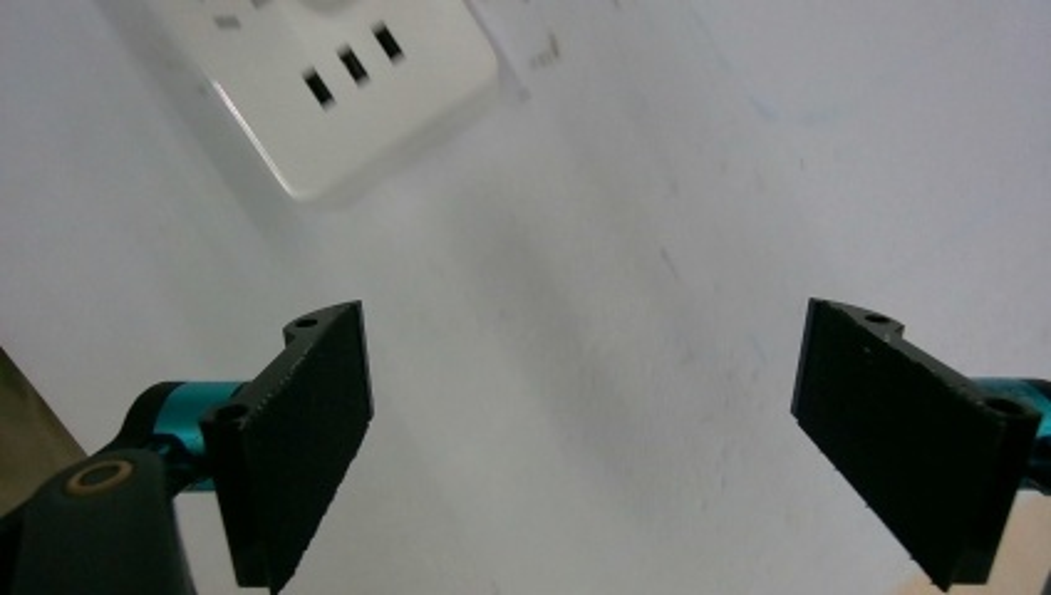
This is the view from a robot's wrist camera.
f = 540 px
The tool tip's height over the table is 107 mm.
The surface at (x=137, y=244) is 0 mm above the table.
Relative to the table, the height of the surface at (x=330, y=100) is 29 mm.
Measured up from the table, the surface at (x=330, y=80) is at 29 mm.
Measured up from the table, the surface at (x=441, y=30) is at 29 mm.
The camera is 218 mm above the table.
